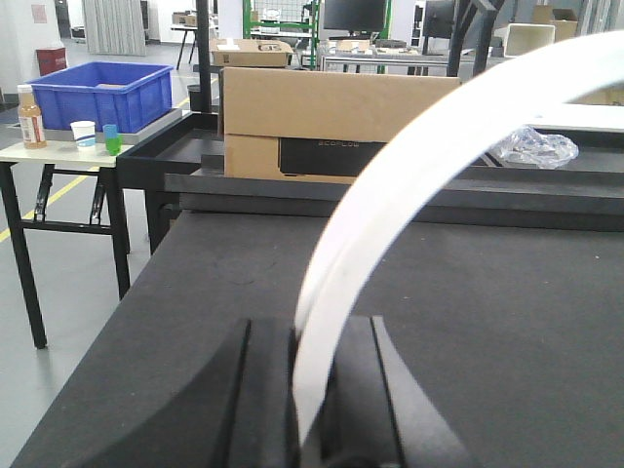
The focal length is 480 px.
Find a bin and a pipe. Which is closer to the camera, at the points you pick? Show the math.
Bin: pixel (97, 94), depth ≈ 149.9 cm
Pipe: pixel (410, 186), depth ≈ 8.3 cm
Depths: 8.3 < 149.9
Closer: pipe
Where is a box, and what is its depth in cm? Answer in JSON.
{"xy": [332, 122], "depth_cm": 95.0}
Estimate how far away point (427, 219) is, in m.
1.004
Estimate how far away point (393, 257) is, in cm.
86.0
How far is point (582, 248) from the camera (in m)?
0.921
